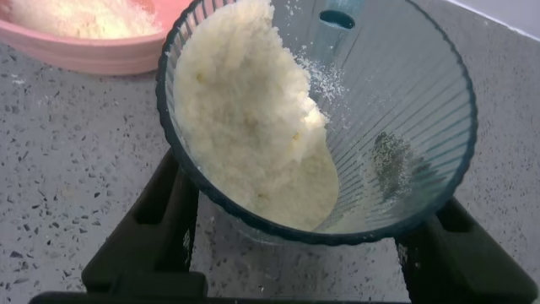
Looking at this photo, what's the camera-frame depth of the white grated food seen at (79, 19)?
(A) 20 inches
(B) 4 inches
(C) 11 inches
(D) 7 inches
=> D
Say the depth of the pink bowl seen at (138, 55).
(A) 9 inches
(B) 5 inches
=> B
